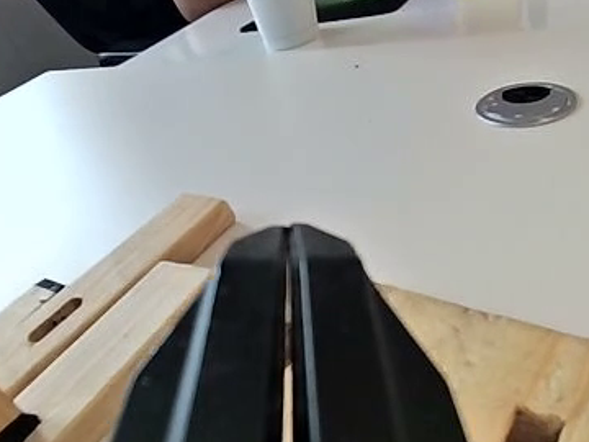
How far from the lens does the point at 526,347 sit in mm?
145

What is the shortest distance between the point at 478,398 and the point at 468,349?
16 mm

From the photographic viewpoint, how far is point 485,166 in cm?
26.1

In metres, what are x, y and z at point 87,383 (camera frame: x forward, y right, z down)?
(0.188, -0.080, 0.063)

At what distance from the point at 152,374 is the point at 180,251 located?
201 mm

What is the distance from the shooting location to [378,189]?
0.270m

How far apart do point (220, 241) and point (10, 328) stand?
110mm

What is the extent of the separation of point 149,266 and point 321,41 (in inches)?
13.53

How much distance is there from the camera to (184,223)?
0.266 metres

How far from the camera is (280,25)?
1.721 ft

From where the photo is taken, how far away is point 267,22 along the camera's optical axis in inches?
20.77

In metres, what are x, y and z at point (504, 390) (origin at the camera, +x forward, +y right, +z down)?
(0.136, 0.056, 0.046)

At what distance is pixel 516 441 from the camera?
0.439 feet

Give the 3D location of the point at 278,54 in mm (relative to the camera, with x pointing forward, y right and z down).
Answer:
(516, -16, -172)

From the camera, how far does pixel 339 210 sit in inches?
10.40

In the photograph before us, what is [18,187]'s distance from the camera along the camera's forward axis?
0.417 m
